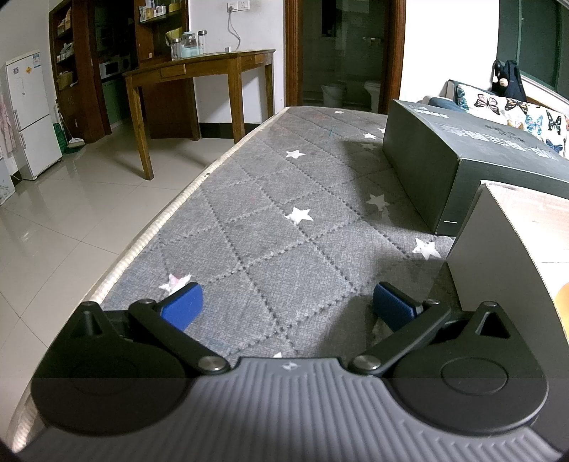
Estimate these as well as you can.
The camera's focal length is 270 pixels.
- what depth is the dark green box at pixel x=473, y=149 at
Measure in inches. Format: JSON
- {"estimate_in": 6.9}
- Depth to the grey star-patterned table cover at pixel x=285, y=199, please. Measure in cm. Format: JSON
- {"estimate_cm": 24.3}
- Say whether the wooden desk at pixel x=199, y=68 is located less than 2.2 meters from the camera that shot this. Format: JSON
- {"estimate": true}
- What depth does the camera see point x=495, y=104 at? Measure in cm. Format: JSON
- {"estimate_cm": 133.1}
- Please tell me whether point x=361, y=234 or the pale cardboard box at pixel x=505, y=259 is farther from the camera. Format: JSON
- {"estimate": "point x=361, y=234"}
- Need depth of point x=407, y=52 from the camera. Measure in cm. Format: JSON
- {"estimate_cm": 153.0}
